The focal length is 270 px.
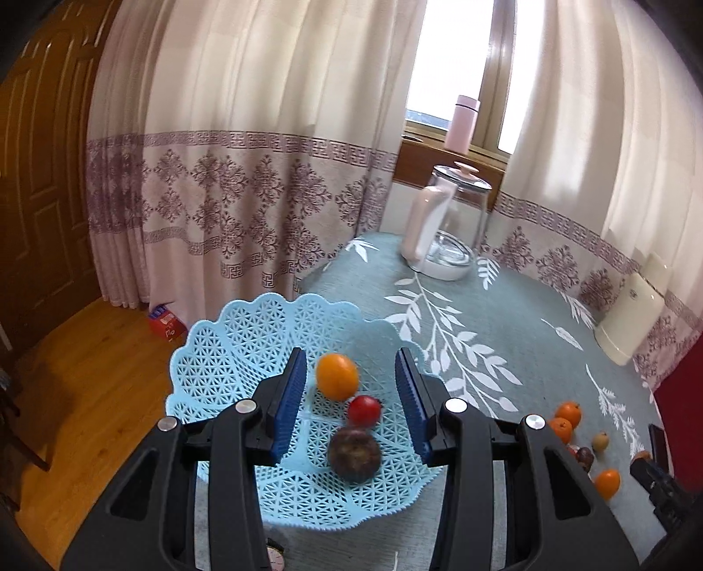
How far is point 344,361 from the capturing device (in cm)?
23.4

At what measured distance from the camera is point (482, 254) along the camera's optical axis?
612mm

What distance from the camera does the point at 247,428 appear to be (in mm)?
68

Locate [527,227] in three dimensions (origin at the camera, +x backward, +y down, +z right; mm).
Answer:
(-569, -154, 454)

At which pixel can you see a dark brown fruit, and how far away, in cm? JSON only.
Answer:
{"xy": [353, 456], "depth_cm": 16.2}

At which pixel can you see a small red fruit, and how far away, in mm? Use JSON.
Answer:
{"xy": [364, 410], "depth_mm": 212}

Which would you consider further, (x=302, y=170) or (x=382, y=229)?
(x=382, y=229)

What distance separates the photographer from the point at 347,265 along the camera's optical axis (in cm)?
43.6

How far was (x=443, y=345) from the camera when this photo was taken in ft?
1.09

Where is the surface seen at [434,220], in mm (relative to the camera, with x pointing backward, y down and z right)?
(-428, -113, 144)

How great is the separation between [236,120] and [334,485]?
77.0cm

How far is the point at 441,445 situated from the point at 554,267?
74.2 cm

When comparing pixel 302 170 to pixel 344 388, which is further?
pixel 302 170

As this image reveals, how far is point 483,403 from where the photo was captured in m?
0.26

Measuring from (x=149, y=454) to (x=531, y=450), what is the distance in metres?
0.10

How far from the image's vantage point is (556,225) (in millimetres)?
534

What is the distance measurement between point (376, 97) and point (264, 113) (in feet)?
0.97

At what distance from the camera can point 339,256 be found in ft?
1.56

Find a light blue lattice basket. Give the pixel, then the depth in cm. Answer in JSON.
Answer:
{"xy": [229, 351], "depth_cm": 22.3}
